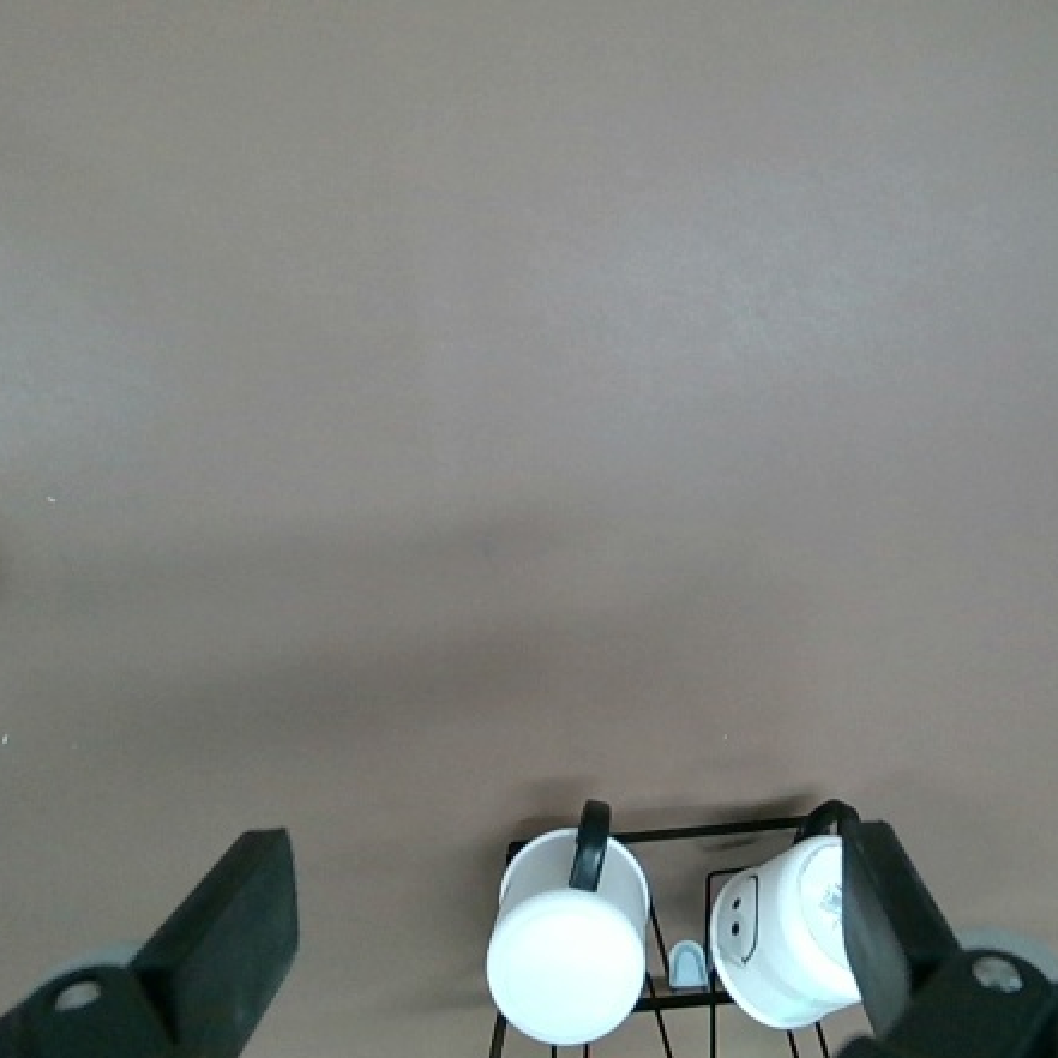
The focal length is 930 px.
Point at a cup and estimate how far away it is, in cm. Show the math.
Location: (564, 948)
Endpoints: (497, 918), (643, 928)
Size in the image = √((643 - 497)² + (928 - 918)²) = 146 px
True size ≈ 8.1 cm
Distance from the camera = focal length × true size / size in the image = 930 × 8.1 / 146 = 51.6 cm
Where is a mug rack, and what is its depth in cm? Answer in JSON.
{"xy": [660, 1004], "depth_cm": 58.9}
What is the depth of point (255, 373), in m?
0.606
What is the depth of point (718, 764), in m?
0.646
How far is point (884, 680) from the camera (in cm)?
64.0
